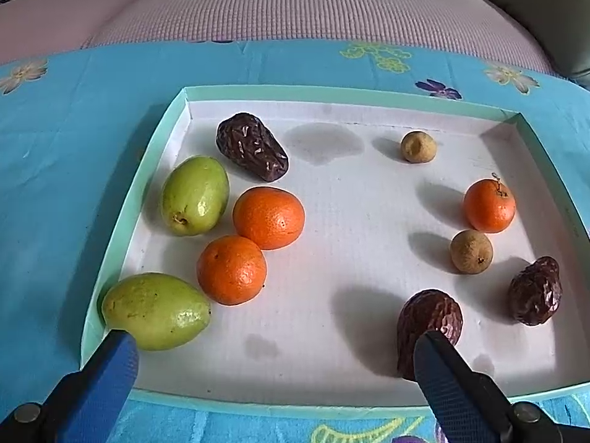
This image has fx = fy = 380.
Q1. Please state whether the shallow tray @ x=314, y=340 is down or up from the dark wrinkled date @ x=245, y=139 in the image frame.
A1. down

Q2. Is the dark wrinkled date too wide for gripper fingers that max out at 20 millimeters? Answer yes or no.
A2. yes

